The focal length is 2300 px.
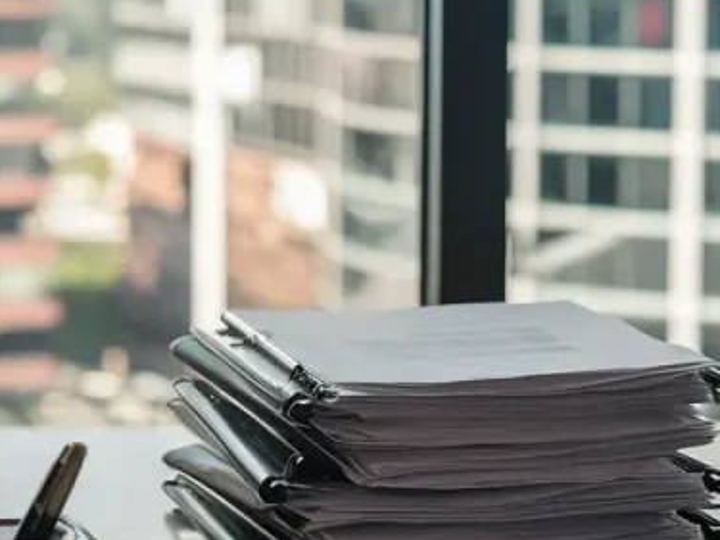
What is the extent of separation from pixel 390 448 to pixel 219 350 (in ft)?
0.69

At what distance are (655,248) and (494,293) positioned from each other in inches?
24.2

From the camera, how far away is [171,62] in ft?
8.34

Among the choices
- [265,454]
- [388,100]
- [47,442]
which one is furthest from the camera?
[388,100]

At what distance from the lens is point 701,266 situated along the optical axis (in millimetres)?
2739

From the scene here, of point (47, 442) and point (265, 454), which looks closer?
point (265, 454)

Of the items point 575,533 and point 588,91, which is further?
point 588,91

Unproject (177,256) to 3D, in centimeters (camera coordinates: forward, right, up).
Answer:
(255, -20, 1)

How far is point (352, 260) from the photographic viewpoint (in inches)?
99.9

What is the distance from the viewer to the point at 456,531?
53.2 inches

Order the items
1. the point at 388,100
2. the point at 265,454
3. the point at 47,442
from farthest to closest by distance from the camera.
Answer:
the point at 388,100 > the point at 47,442 > the point at 265,454

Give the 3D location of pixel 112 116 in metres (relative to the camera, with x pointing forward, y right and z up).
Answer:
(2.56, -0.27, 0.17)

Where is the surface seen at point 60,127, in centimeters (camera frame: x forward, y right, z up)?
(255, -33, 16)

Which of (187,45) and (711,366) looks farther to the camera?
(187,45)

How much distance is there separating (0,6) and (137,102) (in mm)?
177

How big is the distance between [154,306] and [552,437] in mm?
1228

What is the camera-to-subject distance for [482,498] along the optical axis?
1.36 m

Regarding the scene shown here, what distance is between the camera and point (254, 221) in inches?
101

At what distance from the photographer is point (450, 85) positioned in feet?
7.00

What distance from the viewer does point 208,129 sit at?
2.55 metres

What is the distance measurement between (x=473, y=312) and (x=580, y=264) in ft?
3.70

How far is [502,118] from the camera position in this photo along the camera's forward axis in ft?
7.03

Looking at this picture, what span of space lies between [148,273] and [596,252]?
0.54m
